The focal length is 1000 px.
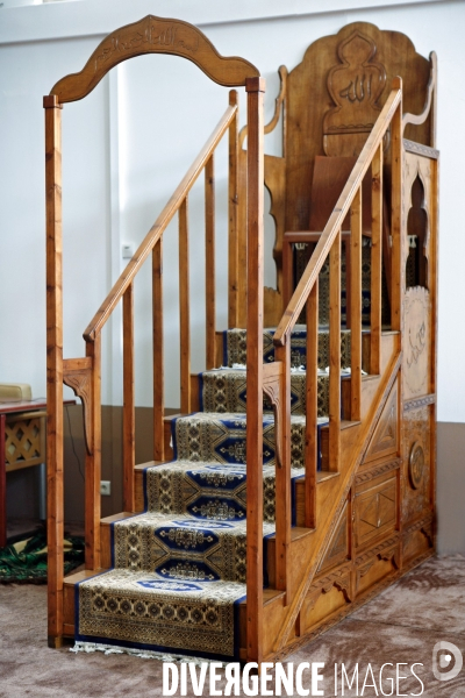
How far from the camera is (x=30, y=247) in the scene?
21.1 ft

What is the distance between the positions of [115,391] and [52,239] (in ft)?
7.88

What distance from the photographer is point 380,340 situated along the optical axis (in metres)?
4.71

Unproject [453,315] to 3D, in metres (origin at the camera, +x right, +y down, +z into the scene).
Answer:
(1.21, -0.18, 5.43)

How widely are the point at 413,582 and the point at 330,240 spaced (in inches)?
71.8

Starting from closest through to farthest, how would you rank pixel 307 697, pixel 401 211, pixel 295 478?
pixel 307 697
pixel 295 478
pixel 401 211

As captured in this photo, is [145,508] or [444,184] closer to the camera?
[145,508]

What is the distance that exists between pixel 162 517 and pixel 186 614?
0.64 meters

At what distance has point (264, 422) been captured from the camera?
4453 mm

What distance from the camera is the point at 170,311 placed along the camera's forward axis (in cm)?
598

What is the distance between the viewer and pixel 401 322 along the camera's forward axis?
4961mm

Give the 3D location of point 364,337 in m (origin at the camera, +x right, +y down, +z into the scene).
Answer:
(0.63, -0.05, 4.79)

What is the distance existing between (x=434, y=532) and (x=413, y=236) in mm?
1626

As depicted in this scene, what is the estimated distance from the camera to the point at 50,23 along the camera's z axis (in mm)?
6250

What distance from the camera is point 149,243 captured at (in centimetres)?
456

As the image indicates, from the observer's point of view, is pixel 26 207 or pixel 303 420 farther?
pixel 26 207

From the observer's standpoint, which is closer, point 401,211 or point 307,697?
point 307,697

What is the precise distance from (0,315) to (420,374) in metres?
2.82

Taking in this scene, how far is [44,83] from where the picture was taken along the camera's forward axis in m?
6.36

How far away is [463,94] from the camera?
5.32 meters

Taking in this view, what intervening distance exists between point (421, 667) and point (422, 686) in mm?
198

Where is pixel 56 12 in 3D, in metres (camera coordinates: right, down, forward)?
(-1.10, -2.10, 6.22)

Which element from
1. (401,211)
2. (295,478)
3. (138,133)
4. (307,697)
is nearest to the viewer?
(307,697)
